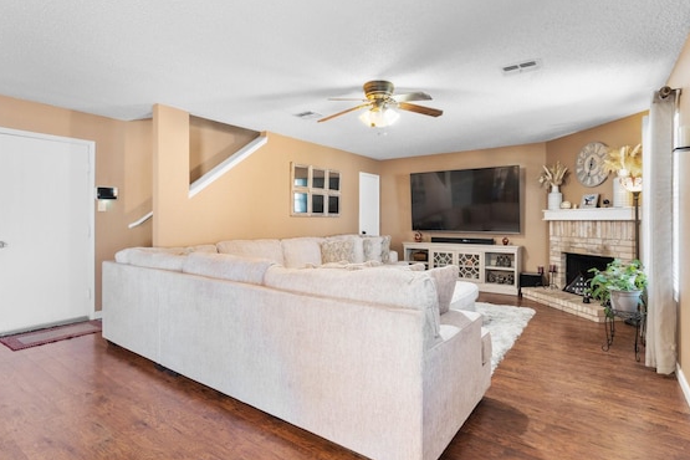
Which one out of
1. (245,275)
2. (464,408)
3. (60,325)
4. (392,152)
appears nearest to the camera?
(464,408)

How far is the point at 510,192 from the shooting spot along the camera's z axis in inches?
238

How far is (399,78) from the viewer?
3176 mm

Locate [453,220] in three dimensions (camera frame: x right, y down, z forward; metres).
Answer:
(1.93, -0.17, 6.66)

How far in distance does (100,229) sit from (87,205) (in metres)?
0.30

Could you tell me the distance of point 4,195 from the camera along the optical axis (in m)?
3.83

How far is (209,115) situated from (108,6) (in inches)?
90.3

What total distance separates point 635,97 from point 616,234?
1.69 m

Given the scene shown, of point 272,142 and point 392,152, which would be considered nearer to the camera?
point 272,142

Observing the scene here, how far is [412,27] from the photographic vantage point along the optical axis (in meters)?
2.35

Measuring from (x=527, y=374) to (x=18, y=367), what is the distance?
3973 millimetres

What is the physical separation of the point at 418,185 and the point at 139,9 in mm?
5535

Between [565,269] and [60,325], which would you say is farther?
[565,269]

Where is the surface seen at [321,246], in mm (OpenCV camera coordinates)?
(-339, 238, 5470)

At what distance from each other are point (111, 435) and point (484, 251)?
5.49 meters

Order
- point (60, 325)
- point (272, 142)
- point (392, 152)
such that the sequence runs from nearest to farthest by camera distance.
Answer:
point (60, 325)
point (272, 142)
point (392, 152)

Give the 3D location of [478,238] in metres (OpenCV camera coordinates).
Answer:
(2.32, 0.14, 6.52)

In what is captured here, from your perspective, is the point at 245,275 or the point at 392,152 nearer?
the point at 245,275

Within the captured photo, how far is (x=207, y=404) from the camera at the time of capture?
2455 millimetres

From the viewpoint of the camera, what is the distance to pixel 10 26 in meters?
2.36

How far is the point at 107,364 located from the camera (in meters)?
3.10

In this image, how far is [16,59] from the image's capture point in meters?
2.84

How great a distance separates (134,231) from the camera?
482 cm
